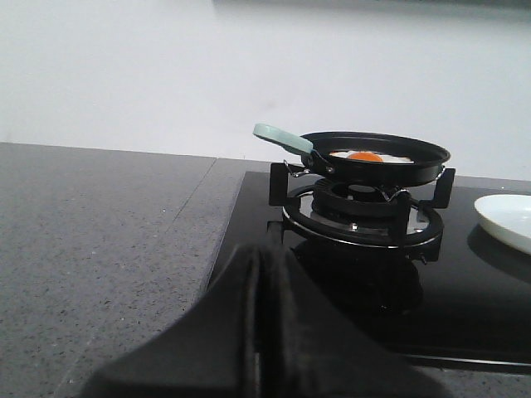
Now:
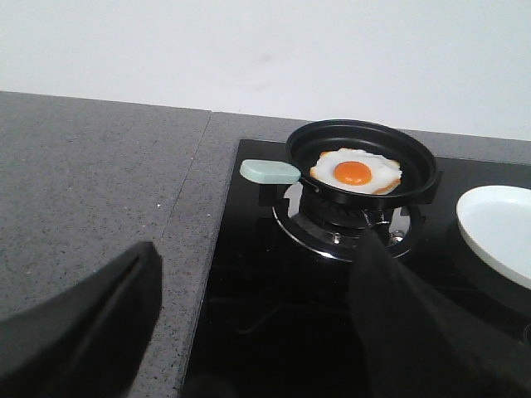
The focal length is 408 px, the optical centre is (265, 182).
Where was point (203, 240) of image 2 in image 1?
[211, 233]
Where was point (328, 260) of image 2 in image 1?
[346, 246]
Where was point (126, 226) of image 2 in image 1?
[129, 223]
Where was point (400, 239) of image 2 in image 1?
[420, 230]
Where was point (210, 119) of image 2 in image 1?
[215, 162]
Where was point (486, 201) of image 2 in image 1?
[503, 208]
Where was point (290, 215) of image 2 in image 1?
[302, 213]
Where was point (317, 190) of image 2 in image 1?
[332, 169]
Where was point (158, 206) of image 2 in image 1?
[164, 211]
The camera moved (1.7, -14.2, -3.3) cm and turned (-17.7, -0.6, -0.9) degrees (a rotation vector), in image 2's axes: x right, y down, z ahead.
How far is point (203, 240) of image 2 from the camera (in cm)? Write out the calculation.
In image 1: (211, 233)
Lens distortion: small
With the camera's turn undone = (211, 233) rotated by (17.7, 0.6, 0.9) degrees = (215, 105)
Shift in y = 105 - 240 = -135 px
Pixels from centre = 105 - 182 = -77 px
Depth = (focal length × move down - pixels from centre × move ahead) / shift = (408 × (-14.2) - (-77) × (-3.3)) / (-135) = (-5793.6 - 254.1) / (-135) = -6047.7 / (-135) = 44.8 cm
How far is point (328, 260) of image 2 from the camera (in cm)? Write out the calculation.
In image 1: (346, 246)
Lens distortion: small
With the camera's turn undone = (346, 246) rotated by (17.7, 0.6, 0.9) degrees = (350, 120)
Shift in y = 120 - 260 = -140 px
Pixels from centre = 120 - 182 = -62 px
Depth = (focal length × move down - pixels from centre × move ahead) / shift = (408 × (-14.2) - (-62) × (-3.3)) / (-140) = (-5793.6 - 204.6) / (-140) = -5998.2 / (-140) = 42.8 cm
